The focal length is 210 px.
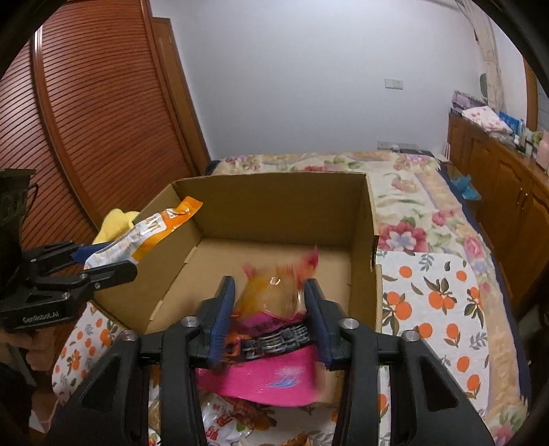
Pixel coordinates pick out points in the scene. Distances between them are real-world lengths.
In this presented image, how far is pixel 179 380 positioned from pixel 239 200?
280 mm

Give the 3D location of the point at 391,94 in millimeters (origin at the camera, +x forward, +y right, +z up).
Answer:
(1345, 1075, 1168)

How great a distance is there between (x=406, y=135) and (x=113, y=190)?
2261mm

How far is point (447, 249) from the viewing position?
0.532m

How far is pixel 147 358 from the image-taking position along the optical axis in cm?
6.2

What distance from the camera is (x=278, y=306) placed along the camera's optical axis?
10.2cm

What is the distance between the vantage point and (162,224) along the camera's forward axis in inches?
6.34

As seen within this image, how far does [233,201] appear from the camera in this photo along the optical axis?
319 mm

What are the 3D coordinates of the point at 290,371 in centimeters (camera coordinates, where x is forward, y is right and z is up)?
(9.6, 1.2, -7.8)

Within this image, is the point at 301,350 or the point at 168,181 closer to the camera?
the point at 301,350

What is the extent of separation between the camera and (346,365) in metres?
0.064

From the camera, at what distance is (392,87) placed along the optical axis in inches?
51.32

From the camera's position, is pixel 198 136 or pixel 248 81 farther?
pixel 198 136

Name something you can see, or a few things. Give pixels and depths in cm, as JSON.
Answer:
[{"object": "box", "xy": [275, 178], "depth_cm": 27.3}, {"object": "slatted wooden wardrobe", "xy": [103, 120], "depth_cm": 61.0}, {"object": "orange-print cover", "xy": [429, 292], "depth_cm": 21.6}]

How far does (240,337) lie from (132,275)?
0.356 ft

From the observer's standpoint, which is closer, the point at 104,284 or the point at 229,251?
the point at 104,284

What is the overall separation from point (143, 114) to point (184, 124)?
319mm

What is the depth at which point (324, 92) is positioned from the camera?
1.534 metres
